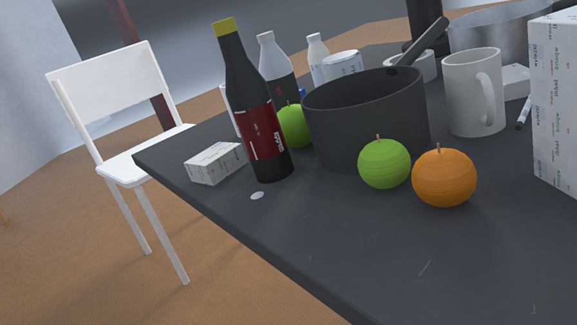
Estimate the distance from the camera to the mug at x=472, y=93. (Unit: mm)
484 millimetres.
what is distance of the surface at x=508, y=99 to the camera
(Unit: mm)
578 millimetres.
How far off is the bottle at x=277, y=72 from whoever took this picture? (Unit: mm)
667 millimetres.
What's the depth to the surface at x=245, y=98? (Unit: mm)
515 millimetres.
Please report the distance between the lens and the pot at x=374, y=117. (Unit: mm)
470 millimetres.
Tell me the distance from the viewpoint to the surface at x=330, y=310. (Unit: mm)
1140 millimetres.
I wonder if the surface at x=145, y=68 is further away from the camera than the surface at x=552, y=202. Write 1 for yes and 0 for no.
1
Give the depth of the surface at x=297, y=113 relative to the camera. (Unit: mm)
620 millimetres.
